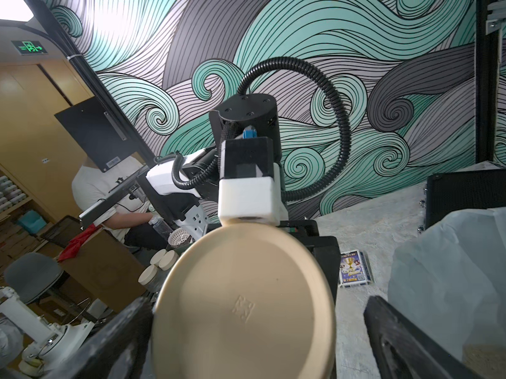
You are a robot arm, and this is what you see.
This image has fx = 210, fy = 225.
[request] Quick one: lateral offset from the jaws to the lid located at (244,321)?
[reply] 0.5 centimeters left
[request] How far away does the lid located at (244,321) sit from the point where this was shot?
1: 8.9 centimeters
2: 17.5 centimeters
3: 4.6 centimeters
[reply] 1
